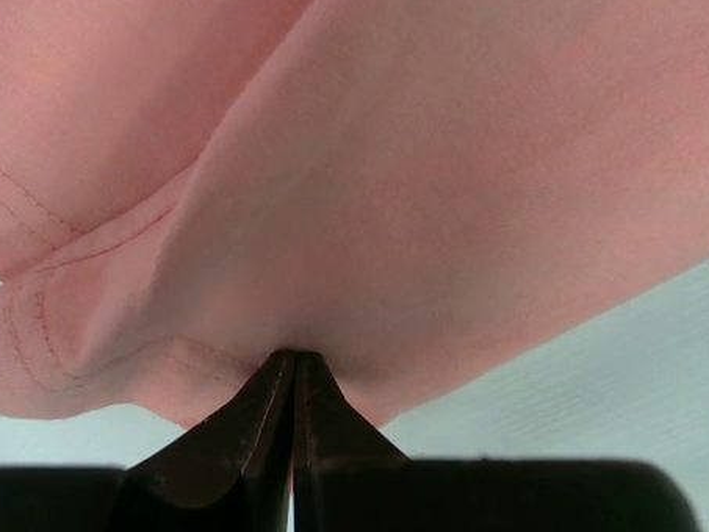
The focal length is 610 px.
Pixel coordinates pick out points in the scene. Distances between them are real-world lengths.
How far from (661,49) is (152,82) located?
0.083 meters

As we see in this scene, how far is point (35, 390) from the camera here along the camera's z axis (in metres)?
0.124

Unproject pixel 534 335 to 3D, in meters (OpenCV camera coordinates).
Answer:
(0.039, 0.015, 0.136)

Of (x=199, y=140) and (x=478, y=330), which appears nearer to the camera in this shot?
(x=199, y=140)

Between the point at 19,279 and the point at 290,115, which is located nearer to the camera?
the point at 290,115

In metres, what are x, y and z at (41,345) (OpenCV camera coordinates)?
(-0.063, 0.016, 0.119)

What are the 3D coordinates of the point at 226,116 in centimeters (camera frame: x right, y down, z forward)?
(-2.1, -2.4, 9.9)

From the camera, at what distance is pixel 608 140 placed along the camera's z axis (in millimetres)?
108

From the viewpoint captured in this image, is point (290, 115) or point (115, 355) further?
point (115, 355)

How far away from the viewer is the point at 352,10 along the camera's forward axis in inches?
3.53

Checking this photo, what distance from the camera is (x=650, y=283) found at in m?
0.127

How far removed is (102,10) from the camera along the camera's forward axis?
98mm

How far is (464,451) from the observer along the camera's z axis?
6.72 inches

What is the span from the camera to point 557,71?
101 mm

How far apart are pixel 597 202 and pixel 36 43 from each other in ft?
0.335

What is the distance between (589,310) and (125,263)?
0.095 m

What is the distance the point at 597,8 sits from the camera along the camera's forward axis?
9.6cm

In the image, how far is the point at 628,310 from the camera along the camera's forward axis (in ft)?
0.457

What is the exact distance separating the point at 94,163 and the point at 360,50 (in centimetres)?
5.4

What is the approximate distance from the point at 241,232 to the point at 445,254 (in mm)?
39

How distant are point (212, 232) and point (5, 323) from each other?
0.163 ft
